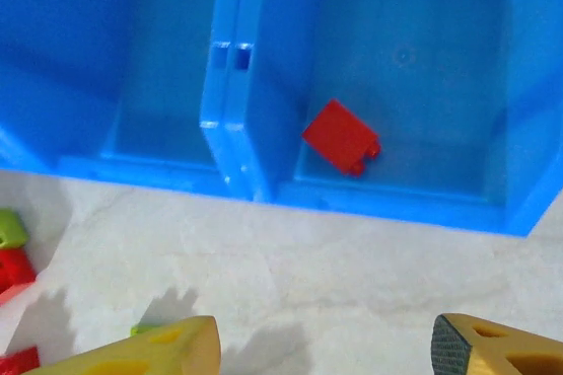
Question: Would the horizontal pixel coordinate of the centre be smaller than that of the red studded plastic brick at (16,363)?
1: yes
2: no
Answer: 2: no

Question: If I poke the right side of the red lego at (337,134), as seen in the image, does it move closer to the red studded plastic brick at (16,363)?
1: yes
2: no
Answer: 1: yes

